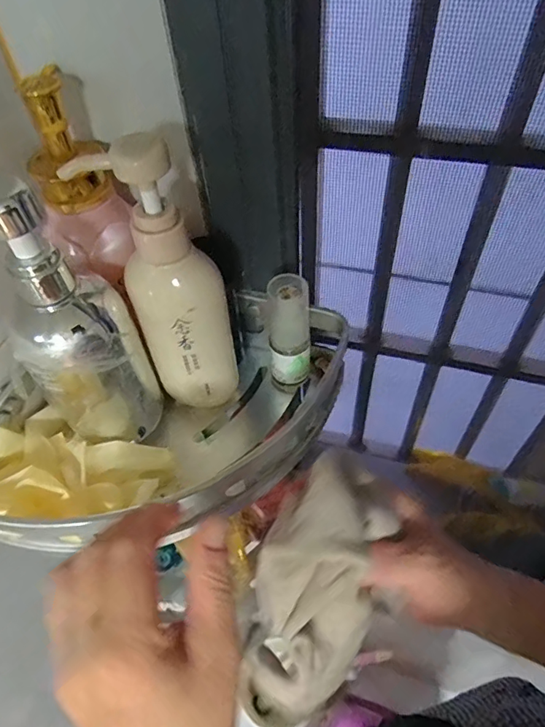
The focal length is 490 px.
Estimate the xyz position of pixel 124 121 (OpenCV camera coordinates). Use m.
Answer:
(-0.091, -0.149, 0.303)

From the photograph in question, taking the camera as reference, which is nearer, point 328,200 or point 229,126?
point 229,126

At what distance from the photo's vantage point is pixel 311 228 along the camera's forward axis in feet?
2.283

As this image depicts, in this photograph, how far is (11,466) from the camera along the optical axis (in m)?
0.351

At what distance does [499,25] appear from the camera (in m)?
0.429

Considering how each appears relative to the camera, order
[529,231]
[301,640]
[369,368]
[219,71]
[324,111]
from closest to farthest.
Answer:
[301,640] → [219,71] → [324,111] → [529,231] → [369,368]

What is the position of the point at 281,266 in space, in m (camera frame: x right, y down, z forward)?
(0.007, -0.073, 0.367)

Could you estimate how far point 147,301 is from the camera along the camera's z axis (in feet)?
1.002

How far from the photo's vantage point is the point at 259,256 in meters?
0.365

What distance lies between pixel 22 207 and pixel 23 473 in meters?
0.171

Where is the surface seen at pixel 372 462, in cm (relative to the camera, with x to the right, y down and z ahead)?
(21.3, 20.9, 104.4)

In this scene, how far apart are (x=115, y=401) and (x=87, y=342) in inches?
2.37

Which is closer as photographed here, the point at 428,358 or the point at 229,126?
the point at 229,126

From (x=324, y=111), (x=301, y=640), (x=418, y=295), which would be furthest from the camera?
(x=418, y=295)

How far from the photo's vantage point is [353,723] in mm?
1096

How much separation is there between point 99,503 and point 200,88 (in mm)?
262

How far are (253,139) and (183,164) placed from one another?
0.052 m

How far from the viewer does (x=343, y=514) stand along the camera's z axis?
0.781ft

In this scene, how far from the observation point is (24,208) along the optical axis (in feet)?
0.778

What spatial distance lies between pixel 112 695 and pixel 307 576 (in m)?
0.093

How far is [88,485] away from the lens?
32.3 centimetres

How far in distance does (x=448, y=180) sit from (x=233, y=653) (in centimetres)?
56.6

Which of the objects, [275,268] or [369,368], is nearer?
[275,268]
